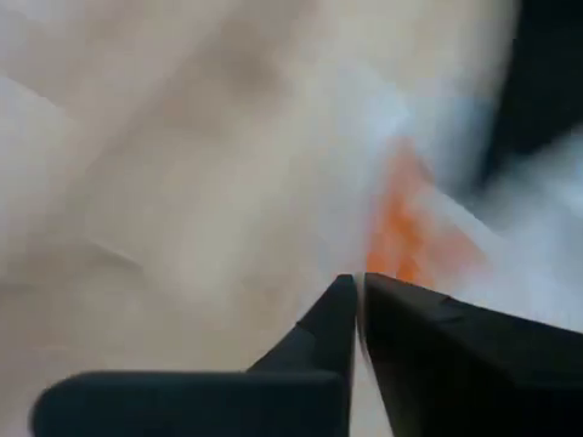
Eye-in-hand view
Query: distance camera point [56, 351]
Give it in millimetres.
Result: Somewhere near 182 mm.
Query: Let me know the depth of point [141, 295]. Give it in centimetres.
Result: The depth is 19.6 cm.
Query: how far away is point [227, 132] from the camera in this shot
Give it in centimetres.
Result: I'd say 22.8 cm.
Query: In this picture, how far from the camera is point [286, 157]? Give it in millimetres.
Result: Approximately 231 mm.
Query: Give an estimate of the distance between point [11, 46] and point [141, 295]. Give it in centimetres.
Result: Estimated: 14.9 cm.
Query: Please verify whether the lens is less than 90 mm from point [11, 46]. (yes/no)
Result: No
